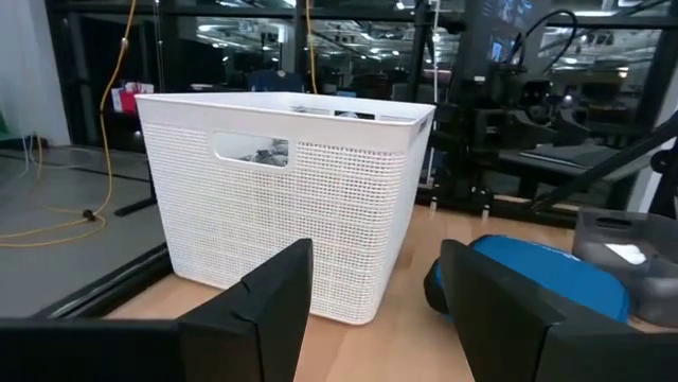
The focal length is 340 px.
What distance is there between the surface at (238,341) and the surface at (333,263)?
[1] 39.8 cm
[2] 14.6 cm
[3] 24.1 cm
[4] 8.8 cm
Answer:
[3]
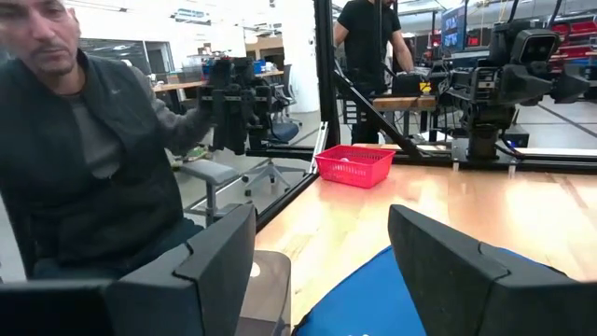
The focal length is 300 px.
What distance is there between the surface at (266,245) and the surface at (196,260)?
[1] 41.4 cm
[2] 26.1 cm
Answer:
[1]
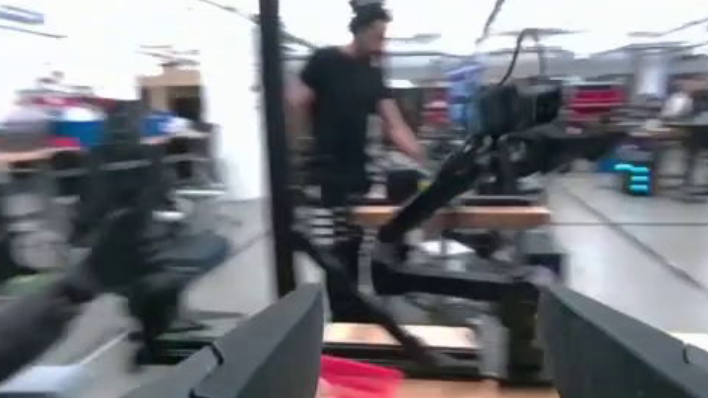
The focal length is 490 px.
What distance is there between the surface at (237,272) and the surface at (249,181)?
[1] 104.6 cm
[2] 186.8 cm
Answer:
[2]
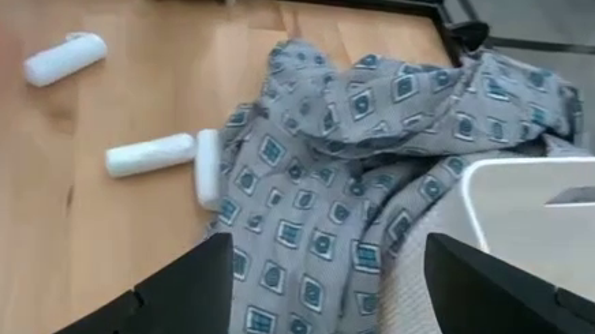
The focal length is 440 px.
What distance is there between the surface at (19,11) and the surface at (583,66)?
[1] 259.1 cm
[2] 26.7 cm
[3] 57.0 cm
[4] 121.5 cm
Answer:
[1]
